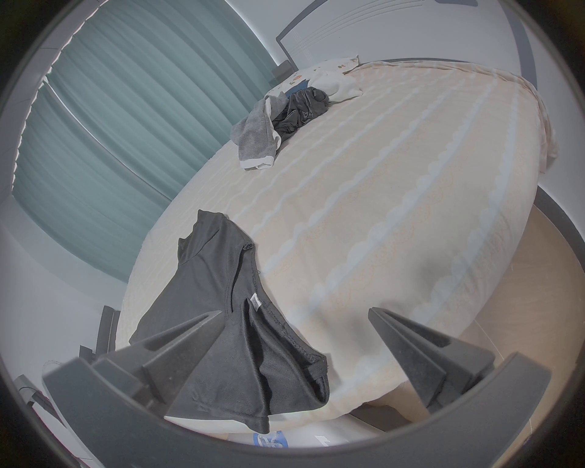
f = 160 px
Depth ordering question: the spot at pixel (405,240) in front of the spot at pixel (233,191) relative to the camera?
Yes

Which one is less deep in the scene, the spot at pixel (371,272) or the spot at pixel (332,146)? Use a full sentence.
Out of the spot at pixel (371,272) and the spot at pixel (332,146), closest to the camera is the spot at pixel (371,272).

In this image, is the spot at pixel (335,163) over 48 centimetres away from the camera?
No

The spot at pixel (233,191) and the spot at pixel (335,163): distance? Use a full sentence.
The spot at pixel (233,191) and the spot at pixel (335,163) sit about 27.8 centimetres from each other.

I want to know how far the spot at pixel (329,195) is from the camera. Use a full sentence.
The scene depth at the spot at pixel (329,195) is 20.7 centimetres.

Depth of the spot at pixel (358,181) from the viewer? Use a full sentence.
The range from the camera to the spot at pixel (358,181) is 19.1 centimetres.

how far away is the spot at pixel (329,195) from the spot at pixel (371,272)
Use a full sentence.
The segment joining the spot at pixel (371,272) and the spot at pixel (329,195) has a length of 11.8 centimetres.

